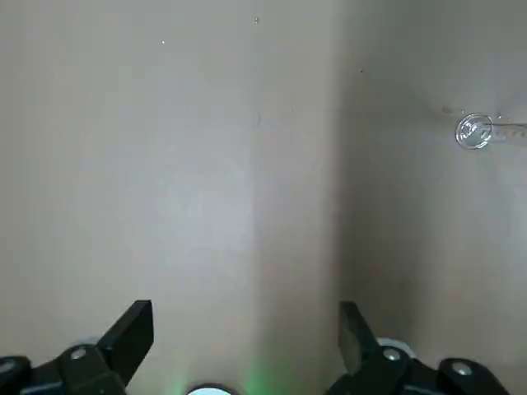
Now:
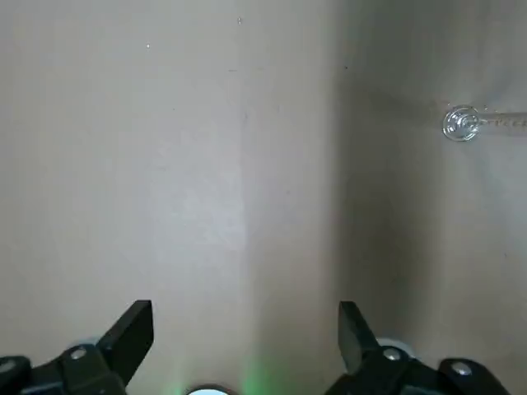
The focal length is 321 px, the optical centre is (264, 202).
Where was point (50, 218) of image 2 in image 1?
[55, 214]
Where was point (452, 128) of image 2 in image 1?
[465, 136]
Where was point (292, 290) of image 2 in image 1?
[297, 293]
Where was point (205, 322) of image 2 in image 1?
[208, 322]
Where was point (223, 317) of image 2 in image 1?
[226, 317]
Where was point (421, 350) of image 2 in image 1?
[423, 356]
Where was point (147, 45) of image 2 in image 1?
[159, 42]
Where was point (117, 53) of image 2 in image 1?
[128, 48]
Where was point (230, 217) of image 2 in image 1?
[238, 218]
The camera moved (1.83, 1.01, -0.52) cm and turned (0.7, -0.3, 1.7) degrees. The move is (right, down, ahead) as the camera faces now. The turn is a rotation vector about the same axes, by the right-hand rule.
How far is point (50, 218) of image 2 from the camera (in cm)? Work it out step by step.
Same point in image 1: (55, 214)
Lens distortion: small
Without the rotation = (55, 214) rotated by (-0.7, 0.3, -1.7) degrees = (58, 224)
Shift in x = 58 - 50 = 8 px, too small to triangulate
Depth ≈ 61.9 cm
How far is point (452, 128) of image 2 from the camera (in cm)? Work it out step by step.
Same point in image 1: (465, 136)
Lens distortion: small
Without the rotation = (465, 136) rotated by (-0.7, 0.3, -1.7) degrees = (465, 134)
Shift in x = 465 - 452 = 13 px
Pixels from centre = 465 - 264 = 201 px
Depth = (focal length * move right - pixels from centre * move ahead) / shift = (321 * 1.83 - 201 * (-0.52)) / 13 = (587.43 - (-104.52)) / 13 = 691.95 / 13 = 53.2 cm
